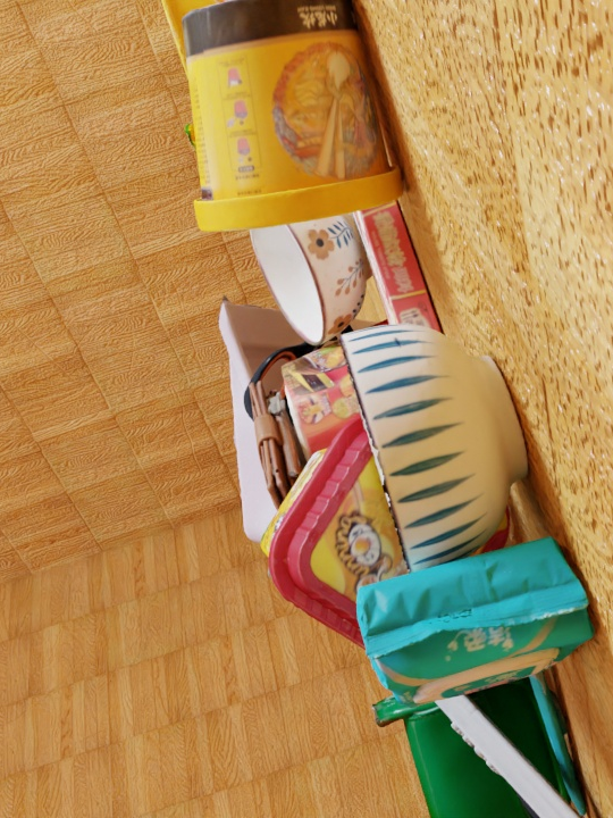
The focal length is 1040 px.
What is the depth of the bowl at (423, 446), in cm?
48.0
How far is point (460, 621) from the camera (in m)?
0.447
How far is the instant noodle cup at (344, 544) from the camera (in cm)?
60.1
